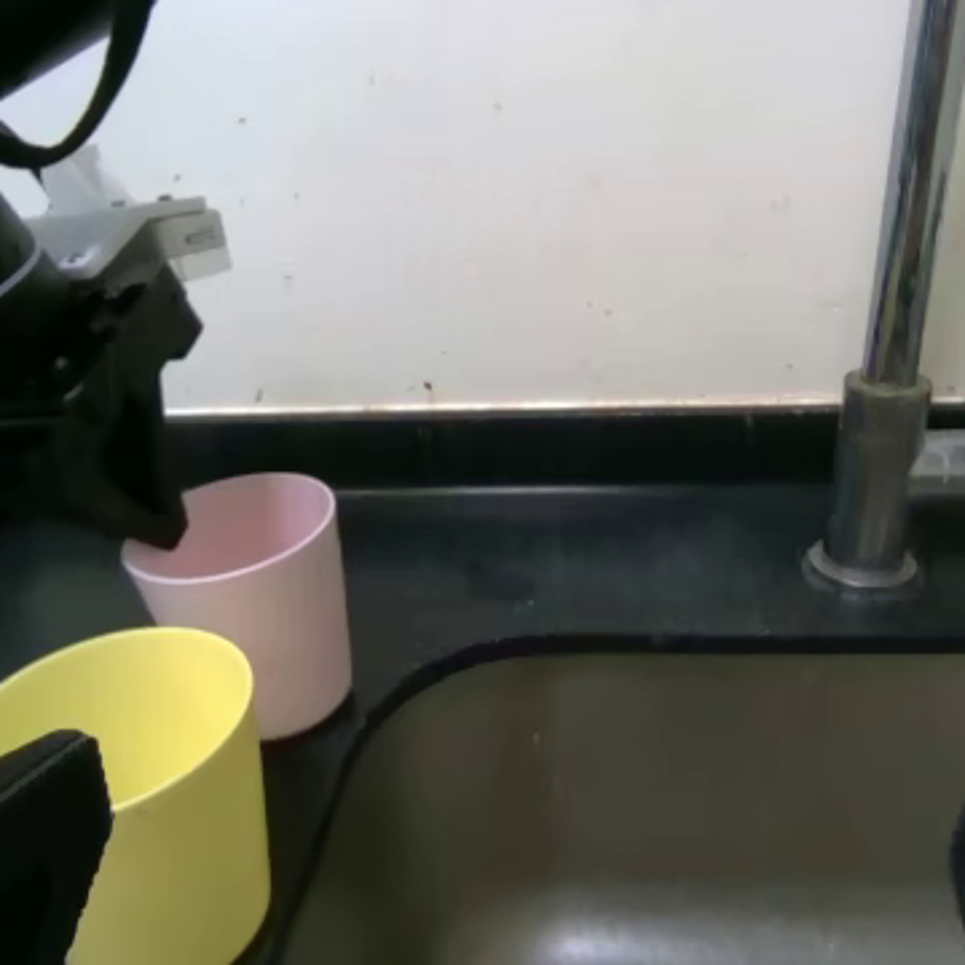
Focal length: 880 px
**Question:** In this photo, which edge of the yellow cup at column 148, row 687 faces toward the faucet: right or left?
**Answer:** Right

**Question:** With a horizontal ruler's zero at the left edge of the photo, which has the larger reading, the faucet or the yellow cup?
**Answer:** The faucet

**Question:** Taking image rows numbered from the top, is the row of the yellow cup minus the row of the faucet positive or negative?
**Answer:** Positive

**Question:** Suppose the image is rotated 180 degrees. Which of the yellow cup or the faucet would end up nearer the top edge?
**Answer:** The yellow cup

